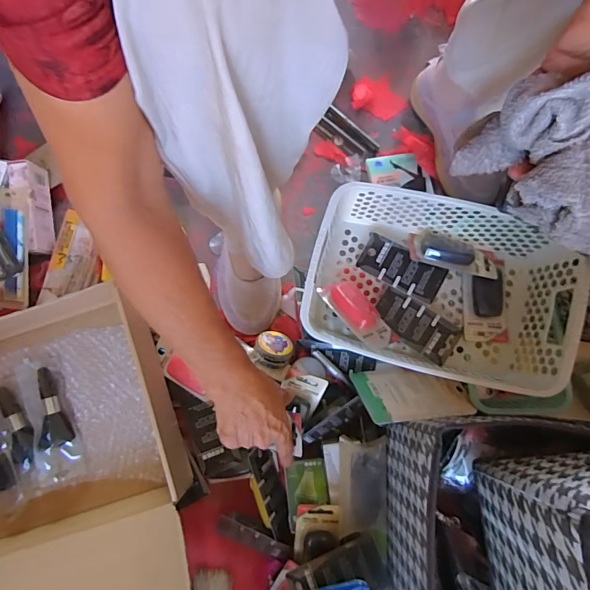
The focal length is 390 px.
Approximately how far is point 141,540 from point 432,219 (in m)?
0.527

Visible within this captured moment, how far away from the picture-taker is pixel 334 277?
1.803ft

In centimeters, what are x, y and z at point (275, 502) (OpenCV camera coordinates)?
(-2.6, 26.7, 50.0)

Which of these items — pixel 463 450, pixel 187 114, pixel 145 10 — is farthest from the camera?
pixel 463 450

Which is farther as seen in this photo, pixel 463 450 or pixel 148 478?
pixel 148 478

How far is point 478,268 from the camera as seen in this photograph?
51.9cm

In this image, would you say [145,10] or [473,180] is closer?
[145,10]

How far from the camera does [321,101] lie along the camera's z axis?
12.00 inches

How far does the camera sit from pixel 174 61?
20.9 centimetres

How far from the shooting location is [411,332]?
1.699ft

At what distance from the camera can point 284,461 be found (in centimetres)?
44.7

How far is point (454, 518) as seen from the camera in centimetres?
43.5

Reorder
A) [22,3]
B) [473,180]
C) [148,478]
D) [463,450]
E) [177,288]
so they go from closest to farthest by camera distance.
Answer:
1. [22,3]
2. [177,288]
3. [463,450]
4. [148,478]
5. [473,180]

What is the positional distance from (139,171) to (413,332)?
38.5 cm

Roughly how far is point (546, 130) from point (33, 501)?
66.4cm

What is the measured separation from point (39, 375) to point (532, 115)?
1.935 feet

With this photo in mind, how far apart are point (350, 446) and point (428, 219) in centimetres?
30.1

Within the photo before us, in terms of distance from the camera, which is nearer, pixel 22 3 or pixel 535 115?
pixel 22 3

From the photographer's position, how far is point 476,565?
1.412ft

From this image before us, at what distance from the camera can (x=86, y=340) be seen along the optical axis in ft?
1.714

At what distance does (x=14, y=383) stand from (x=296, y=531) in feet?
1.375

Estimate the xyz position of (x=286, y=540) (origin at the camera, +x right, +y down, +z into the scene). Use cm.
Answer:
(-1.1, 30.5, 48.6)

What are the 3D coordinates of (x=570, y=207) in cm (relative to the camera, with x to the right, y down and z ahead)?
(15.2, -4.8, 22.8)
